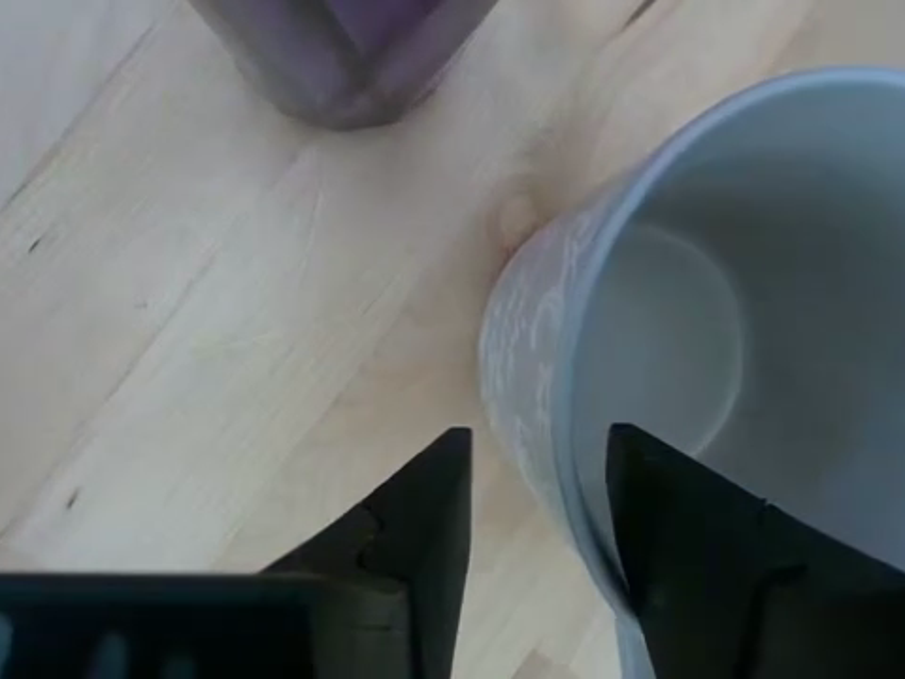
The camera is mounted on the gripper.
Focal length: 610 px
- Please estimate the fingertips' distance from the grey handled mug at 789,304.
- About 103mm.
